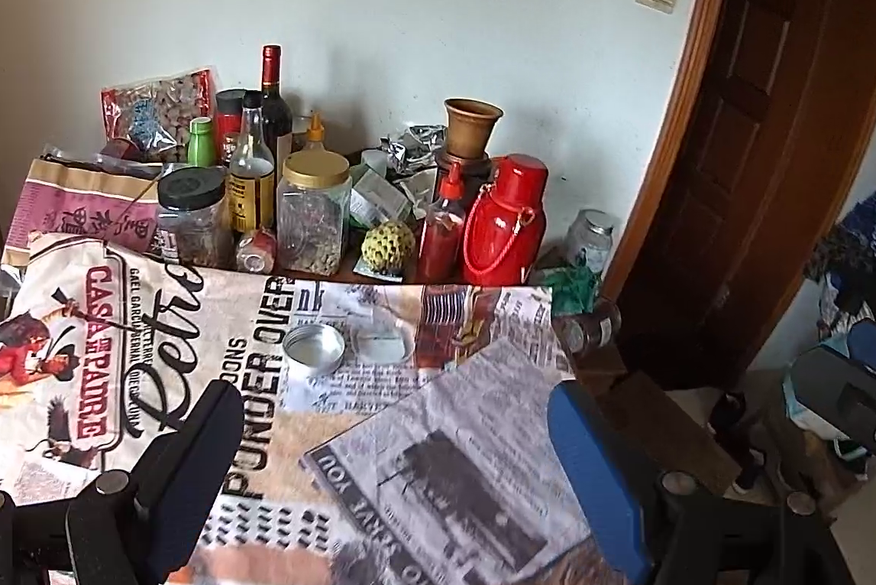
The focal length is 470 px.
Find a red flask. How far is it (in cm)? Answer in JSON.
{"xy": [506, 222], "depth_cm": 58.9}
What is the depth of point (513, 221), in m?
0.581
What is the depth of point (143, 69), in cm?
75.1
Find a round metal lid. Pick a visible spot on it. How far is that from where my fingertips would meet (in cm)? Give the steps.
Where the fingertips would meet: pixel (395, 386), depth ~ 13.1 cm
Round metal lid: pixel (315, 344), depth ~ 55.1 cm
Ahead = object depth - fingertip depth = 55.1 - 13.1 = 42.0 cm
Right of the fingertips ~ -9.6 cm
Down from the fingertips ~ 6.1 cm
Straight-line distance = sqrt(ahead**2 + right**2 + down**2) = sqrt(42.0**2 + (-9.6)**2 + 6.1**2) = 43.5 cm
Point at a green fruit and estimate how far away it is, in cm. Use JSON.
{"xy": [390, 246], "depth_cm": 64.8}
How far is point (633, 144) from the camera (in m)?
0.902
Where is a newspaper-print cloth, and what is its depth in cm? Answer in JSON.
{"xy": [256, 444], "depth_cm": 42.9}
